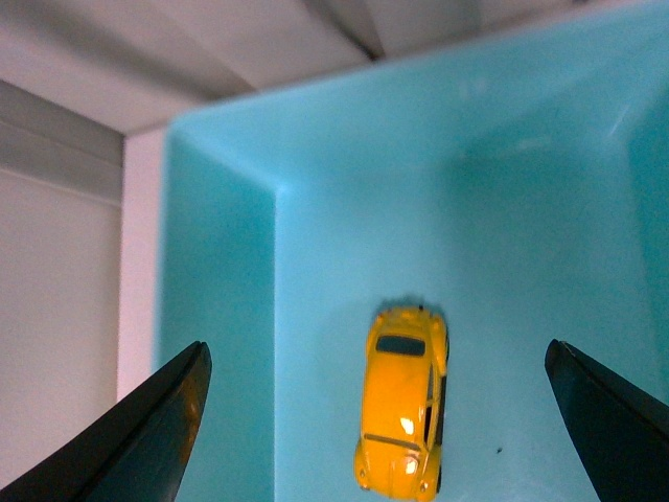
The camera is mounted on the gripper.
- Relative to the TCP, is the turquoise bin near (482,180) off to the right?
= Yes.
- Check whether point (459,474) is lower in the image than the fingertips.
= Yes.
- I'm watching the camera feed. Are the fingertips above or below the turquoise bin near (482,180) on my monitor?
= Below.
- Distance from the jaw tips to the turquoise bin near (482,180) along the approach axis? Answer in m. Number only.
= 0.166
